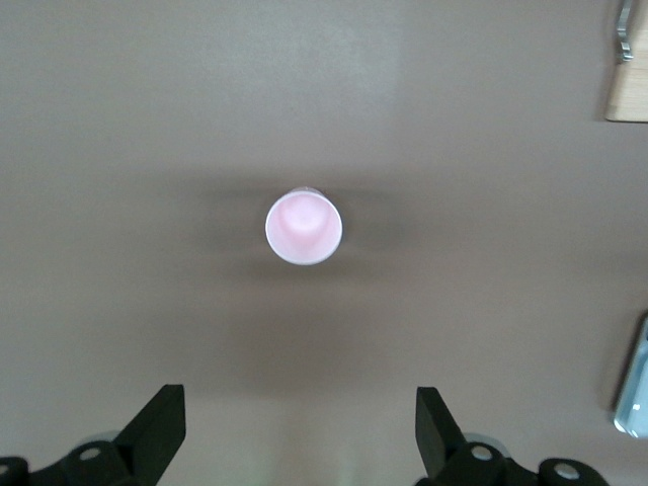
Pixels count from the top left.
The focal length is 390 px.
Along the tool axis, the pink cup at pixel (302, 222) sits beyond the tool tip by 28.7 cm.
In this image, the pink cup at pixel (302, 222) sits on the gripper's left.
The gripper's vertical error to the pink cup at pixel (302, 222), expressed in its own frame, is 6.6 cm up.
